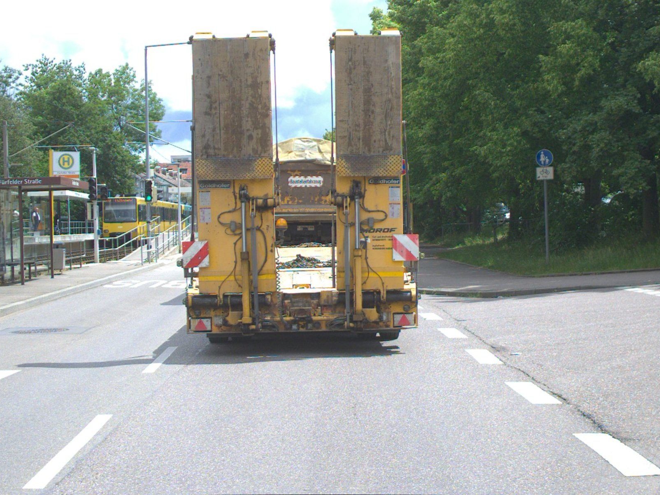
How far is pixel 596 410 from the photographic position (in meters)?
10.9

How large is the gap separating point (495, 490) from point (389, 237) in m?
7.15

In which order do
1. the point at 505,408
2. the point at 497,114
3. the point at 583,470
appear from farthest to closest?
the point at 497,114, the point at 505,408, the point at 583,470

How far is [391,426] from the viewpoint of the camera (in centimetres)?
1022

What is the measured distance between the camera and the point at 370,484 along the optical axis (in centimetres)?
814

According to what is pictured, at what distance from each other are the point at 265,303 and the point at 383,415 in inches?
158

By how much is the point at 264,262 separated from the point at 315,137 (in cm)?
1174

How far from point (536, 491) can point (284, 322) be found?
7275 mm

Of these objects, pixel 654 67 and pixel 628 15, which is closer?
pixel 654 67

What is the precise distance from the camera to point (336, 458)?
8.92 meters

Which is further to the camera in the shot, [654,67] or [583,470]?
[654,67]

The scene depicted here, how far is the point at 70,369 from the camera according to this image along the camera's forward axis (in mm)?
14591

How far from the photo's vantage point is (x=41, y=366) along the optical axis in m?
14.7

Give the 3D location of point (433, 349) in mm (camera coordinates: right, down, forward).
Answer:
(1175, 1147, 16035)

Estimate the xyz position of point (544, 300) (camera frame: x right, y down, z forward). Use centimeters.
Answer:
(371, 90, 2447)

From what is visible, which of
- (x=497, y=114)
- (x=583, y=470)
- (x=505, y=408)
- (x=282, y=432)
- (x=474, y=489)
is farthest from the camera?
(x=497, y=114)

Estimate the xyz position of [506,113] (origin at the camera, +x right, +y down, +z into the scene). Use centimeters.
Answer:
(434, -327, 3483)

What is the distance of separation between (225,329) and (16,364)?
2.26 m

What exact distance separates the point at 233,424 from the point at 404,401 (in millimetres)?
1842

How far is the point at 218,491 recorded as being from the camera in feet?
26.1

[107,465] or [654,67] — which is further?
[654,67]

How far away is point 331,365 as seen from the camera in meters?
14.6

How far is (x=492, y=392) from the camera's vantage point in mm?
12177
